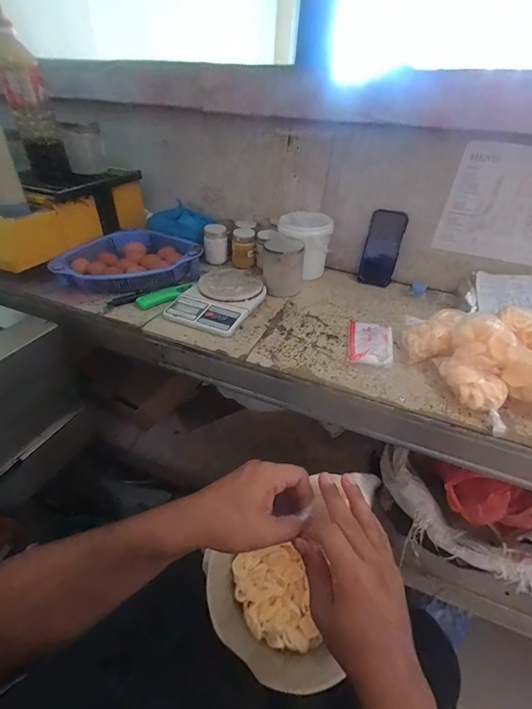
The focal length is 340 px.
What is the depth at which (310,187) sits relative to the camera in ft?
2.601

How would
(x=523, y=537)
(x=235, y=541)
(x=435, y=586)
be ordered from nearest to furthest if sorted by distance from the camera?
(x=235, y=541) < (x=523, y=537) < (x=435, y=586)

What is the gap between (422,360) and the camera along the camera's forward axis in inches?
22.69

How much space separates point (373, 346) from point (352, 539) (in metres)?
0.344

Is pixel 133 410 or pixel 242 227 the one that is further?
pixel 133 410

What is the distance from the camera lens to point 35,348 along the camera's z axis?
59.6 cm

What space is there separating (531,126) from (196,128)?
68.0 cm

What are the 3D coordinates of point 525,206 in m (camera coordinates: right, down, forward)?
(0.509, -0.290, 0.669)

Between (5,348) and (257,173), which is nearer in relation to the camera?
(5,348)

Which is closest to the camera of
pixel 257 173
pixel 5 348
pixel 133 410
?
pixel 5 348

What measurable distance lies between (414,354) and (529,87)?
1.584 feet

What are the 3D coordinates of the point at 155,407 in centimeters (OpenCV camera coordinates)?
(-30.8, 14.6, 94.6)

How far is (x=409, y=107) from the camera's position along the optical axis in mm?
632

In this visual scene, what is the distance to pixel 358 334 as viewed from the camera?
0.619 m

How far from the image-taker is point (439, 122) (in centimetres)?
63.5

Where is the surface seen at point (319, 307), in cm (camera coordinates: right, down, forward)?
(11.3, -9.9, 71.6)

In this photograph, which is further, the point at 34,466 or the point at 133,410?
the point at 133,410

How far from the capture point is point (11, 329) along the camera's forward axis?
0.621m

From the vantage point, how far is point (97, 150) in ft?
2.796

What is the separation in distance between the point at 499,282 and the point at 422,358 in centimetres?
29.7

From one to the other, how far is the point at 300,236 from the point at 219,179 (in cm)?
30.5

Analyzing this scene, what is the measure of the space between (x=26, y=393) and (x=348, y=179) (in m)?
0.773

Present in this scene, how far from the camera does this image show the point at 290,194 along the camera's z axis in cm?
81.9
